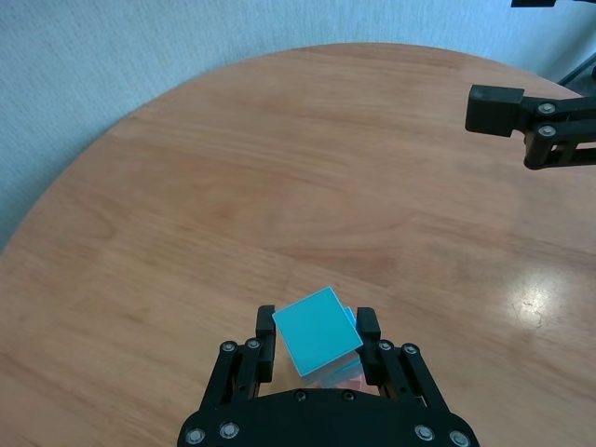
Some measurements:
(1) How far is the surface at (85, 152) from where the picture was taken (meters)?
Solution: 0.401 meters.
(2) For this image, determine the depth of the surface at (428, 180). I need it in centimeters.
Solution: 31.6 centimeters.
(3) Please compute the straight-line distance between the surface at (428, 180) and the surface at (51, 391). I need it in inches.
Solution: 13.2 inches.
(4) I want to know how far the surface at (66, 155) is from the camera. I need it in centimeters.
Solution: 41.5 centimeters.
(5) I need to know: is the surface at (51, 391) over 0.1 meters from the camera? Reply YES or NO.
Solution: YES.
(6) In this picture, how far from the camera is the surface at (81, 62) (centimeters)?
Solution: 36.8 centimeters.
